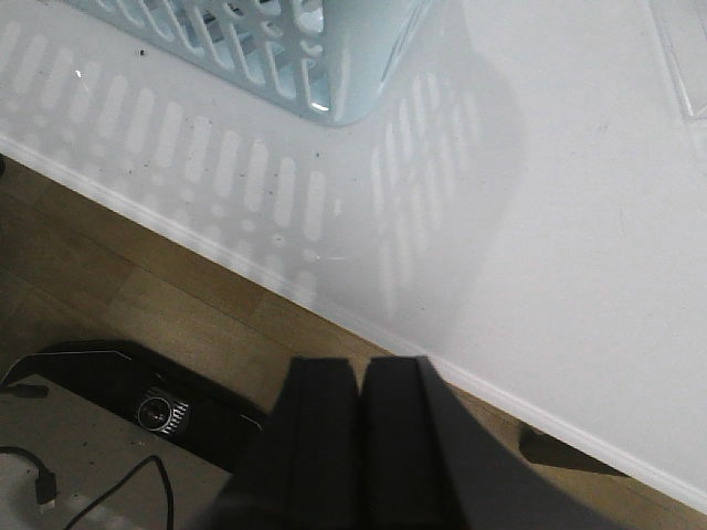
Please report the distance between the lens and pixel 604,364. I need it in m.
approx. 0.308m
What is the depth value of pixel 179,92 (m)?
approx. 0.334m
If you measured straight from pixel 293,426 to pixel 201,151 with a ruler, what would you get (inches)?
approx. 10.4in
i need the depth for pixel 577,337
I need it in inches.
approx. 12.2in
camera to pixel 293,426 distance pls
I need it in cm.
approx. 8.9cm
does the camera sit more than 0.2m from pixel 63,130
yes
